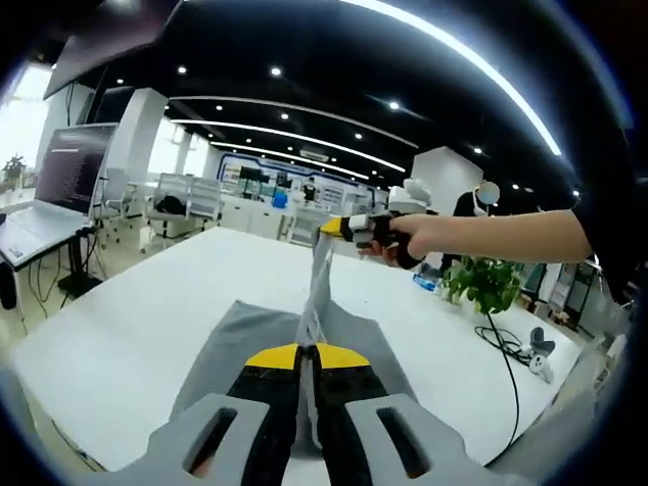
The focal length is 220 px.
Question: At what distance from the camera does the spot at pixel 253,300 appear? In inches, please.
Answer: Close to 19.5 in.

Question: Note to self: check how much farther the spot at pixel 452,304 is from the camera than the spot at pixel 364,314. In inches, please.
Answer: I'd say 11.1 in.

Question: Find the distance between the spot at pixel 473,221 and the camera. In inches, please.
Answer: It's roughly 9.4 in from the lens.

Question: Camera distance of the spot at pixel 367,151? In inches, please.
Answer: Depth: 200.4 in.

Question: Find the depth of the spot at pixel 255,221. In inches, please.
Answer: Maybe 109.6 in.

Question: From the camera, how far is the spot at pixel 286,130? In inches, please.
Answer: Close to 188.3 in.

